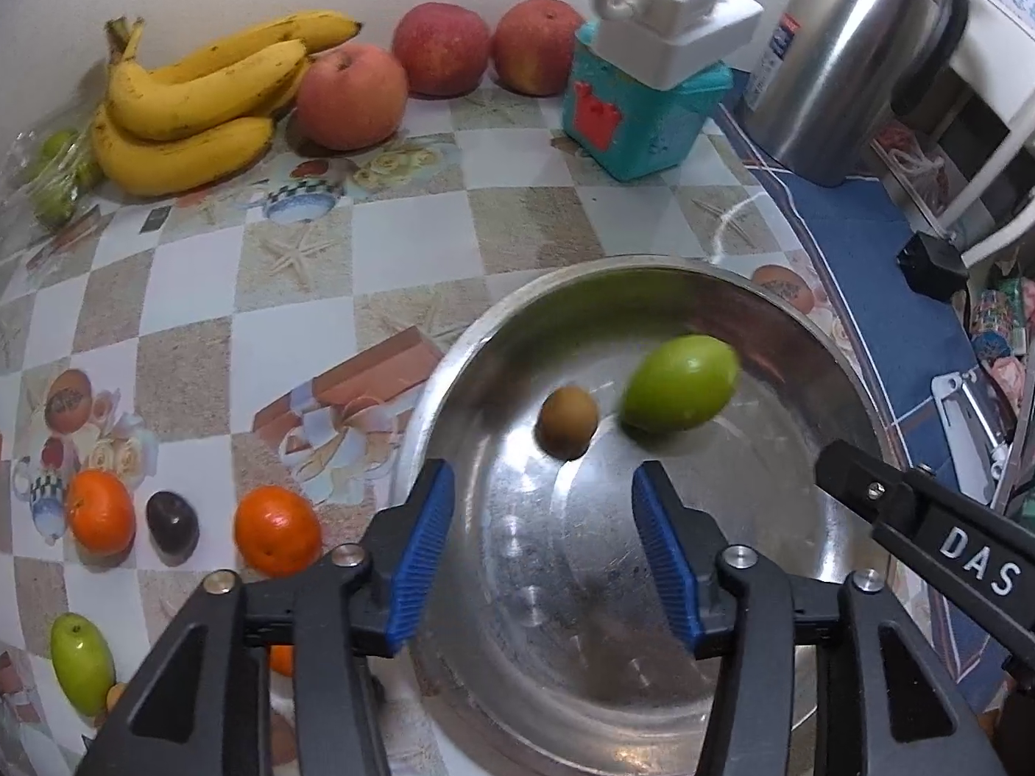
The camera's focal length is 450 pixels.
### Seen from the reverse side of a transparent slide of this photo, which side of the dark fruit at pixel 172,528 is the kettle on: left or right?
left

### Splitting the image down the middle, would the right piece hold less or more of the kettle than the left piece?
more

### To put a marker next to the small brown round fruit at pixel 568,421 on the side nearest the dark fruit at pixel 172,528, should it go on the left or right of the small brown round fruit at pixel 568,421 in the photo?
left

